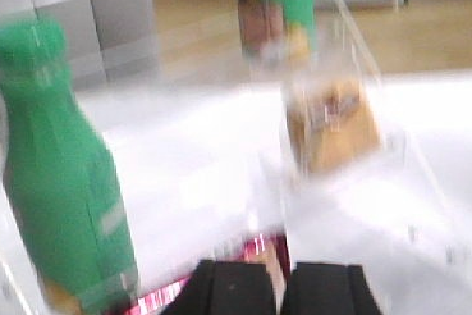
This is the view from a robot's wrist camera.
**Question:** How long is the green bottle seen at (x=63, y=190)?
(A) 7.4 inches (B) 5.0 inches
**Answer:** A

